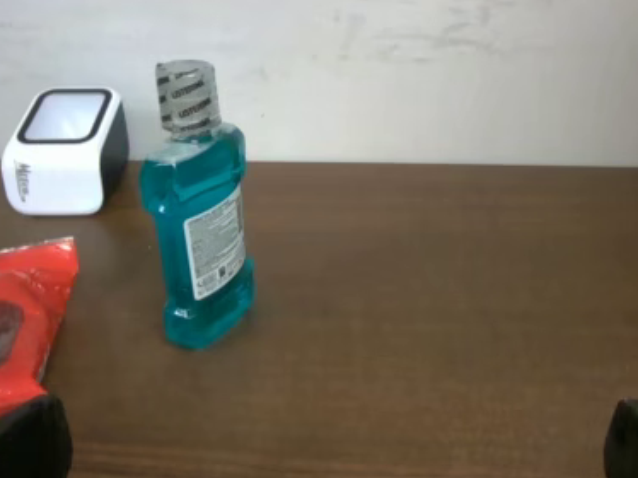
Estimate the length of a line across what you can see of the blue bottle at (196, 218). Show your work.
Actual span ≈ 17.6 cm
Opposite edges: (185, 62), (205, 345)
Span in pixels = √((205 - 185)² + (345 - 62)²) = 284 px
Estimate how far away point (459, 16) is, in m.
0.55
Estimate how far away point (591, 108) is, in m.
0.59
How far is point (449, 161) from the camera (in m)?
0.63
